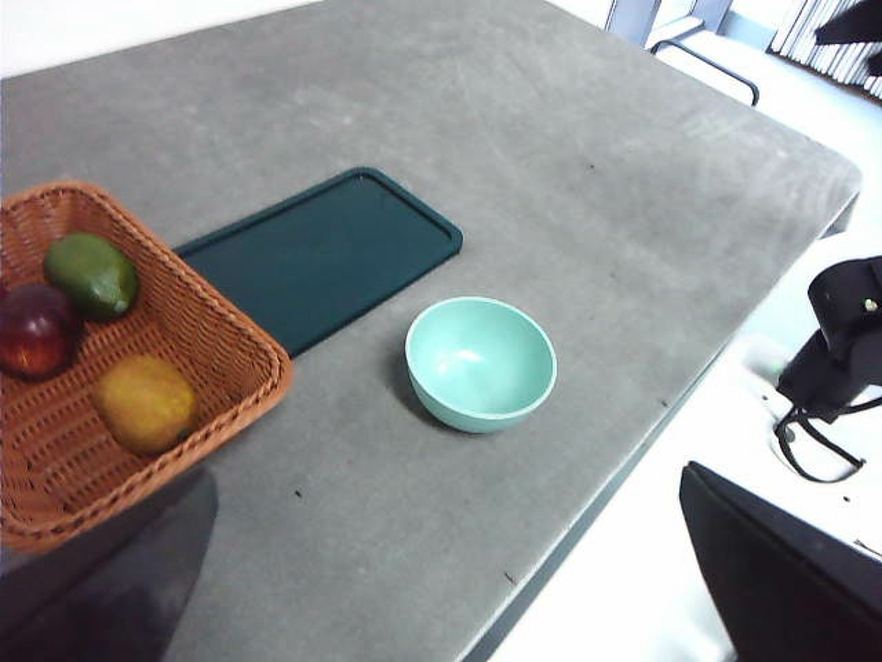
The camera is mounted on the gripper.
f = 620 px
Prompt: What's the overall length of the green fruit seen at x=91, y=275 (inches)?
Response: 3.0 inches

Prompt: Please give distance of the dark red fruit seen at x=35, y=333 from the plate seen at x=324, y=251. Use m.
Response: 0.253 metres

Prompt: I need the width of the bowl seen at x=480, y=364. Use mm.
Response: 116 millimetres

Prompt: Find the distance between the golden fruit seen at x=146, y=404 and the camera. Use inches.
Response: 16.2 inches

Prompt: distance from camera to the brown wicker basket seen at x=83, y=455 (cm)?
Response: 43.0 centimetres

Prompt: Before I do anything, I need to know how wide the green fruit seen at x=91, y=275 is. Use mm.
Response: 49 millimetres

